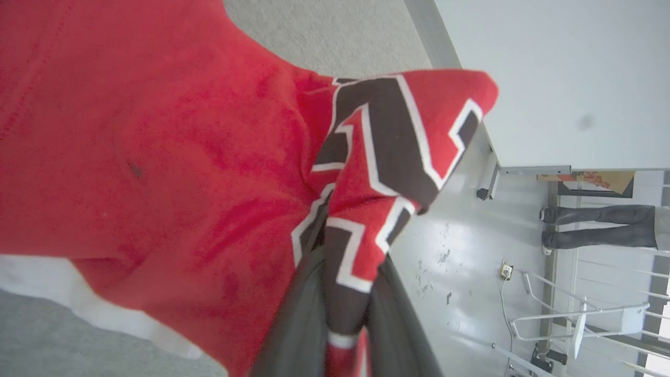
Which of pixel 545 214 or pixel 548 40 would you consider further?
pixel 545 214

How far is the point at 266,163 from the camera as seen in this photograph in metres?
0.110

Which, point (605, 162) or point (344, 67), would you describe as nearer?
point (344, 67)

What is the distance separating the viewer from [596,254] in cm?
229.4

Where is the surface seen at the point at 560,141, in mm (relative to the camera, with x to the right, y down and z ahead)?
(929, -194, 1044)

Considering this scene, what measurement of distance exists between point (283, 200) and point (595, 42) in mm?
1094

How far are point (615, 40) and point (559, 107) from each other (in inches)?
10.92

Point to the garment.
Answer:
(157, 157)

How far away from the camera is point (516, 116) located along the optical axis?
1.052 m

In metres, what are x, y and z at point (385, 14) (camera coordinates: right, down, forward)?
(0.056, -0.195, 0.287)

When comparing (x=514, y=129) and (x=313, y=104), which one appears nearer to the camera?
(x=313, y=104)

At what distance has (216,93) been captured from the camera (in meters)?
0.112

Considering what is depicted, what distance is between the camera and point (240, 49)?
116 mm

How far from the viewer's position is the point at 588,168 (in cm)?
101.5

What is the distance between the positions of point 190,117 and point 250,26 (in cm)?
10.3

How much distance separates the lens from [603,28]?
0.689 metres

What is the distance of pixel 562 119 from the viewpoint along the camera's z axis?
38.14 inches

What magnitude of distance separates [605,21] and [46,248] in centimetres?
114.7
